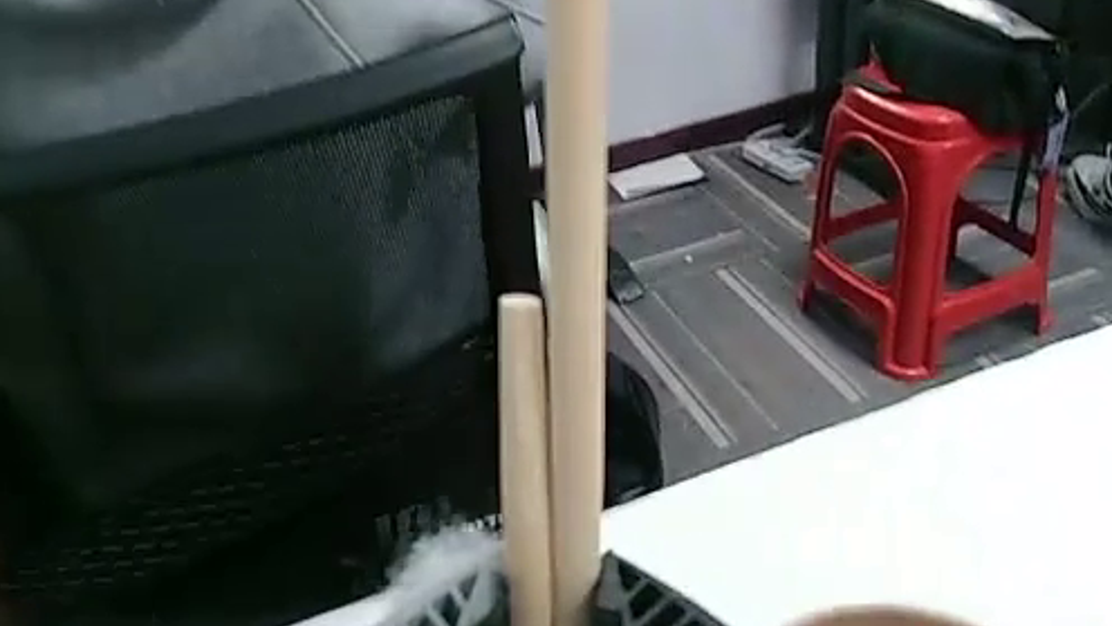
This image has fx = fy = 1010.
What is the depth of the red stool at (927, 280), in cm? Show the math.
Real span ≈ 46.5 cm
Edges: (913, 378), (954, 112)
Span in the image = √((954 - 913)² + (378 - 112)²) = 269 px
Distance = focal length × real span / span in the image = 1010 × 46.5 / 269 = 174.6 cm
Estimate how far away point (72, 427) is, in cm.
66.2
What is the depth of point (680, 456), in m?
1.709
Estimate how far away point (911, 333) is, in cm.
179.4
